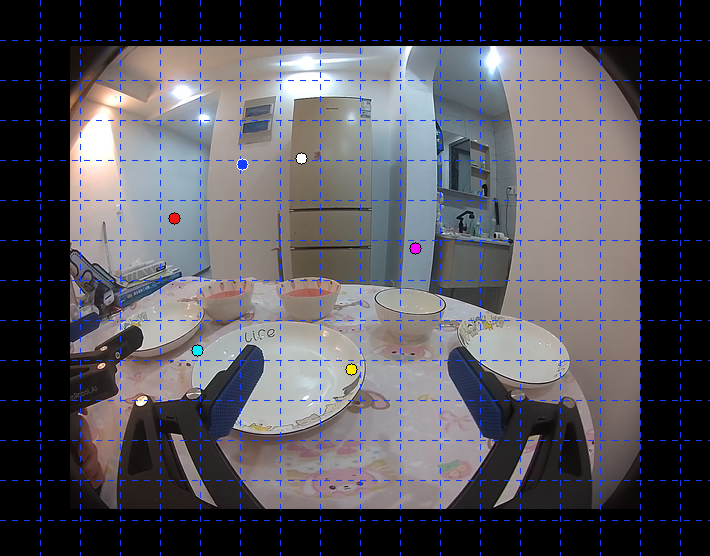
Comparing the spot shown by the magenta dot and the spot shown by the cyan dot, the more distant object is the spot shown by the magenta dot.
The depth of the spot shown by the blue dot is 155.4 cm.
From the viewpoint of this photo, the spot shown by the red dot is 229.9 cm away.
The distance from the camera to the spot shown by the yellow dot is 23.7 cm.
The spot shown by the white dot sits 118.6 cm from the camera.
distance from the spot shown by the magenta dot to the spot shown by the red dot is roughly 325.6 cm
